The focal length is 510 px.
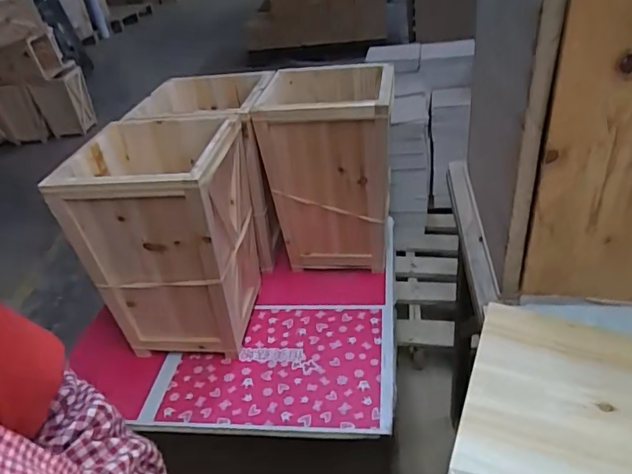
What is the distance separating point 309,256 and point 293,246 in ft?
0.139

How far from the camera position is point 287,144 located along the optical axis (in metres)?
0.949

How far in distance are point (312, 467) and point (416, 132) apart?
3.101 feet

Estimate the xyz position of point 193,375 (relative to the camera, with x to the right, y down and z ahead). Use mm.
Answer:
(-220, 248, 908)

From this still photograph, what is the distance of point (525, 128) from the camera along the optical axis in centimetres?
47.5

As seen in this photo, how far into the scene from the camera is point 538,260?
0.557m

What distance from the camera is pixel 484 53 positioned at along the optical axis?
2.377 ft

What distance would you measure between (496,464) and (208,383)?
1.954ft

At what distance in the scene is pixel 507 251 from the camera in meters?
0.570

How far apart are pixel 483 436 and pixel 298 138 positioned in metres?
0.641

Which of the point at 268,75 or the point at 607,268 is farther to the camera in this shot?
the point at 268,75

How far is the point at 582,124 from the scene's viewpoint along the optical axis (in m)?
0.462

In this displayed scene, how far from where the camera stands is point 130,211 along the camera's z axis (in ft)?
2.461

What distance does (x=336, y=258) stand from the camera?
108.5 centimetres

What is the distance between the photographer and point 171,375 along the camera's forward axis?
912 millimetres

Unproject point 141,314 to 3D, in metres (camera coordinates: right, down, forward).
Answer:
(-0.305, 0.135, 0.884)

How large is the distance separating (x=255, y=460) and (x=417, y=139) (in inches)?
38.46

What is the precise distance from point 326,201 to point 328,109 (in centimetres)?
20.0

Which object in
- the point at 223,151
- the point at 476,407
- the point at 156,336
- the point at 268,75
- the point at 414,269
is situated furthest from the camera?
the point at 414,269

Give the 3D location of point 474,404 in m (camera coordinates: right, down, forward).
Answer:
(0.142, 0.150, 0.452)

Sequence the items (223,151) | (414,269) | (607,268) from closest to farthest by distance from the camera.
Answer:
(607,268), (223,151), (414,269)

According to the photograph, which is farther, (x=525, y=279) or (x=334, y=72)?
(x=334, y=72)

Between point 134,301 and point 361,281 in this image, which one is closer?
point 134,301
